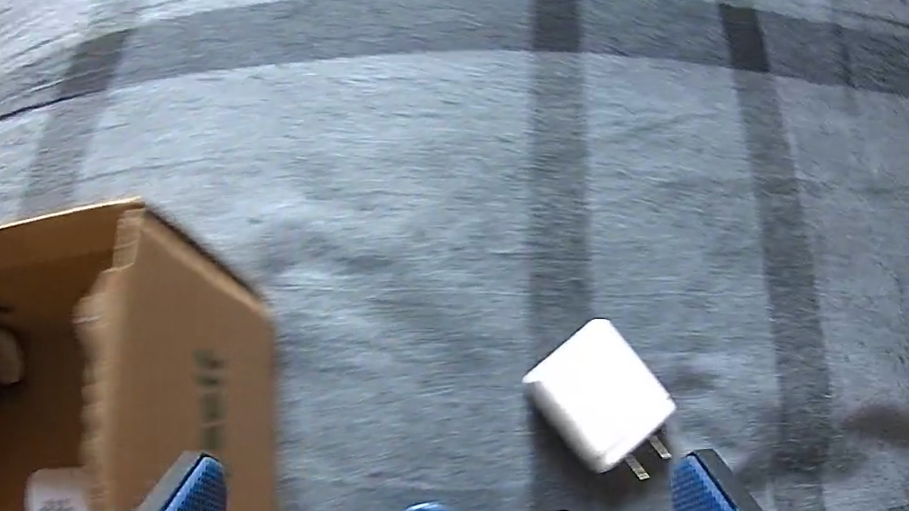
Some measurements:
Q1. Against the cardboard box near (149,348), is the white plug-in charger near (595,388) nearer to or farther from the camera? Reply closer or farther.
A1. farther

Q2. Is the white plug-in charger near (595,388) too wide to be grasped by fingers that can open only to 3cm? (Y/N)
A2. Y

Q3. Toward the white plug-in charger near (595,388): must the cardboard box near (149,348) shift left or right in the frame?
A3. right

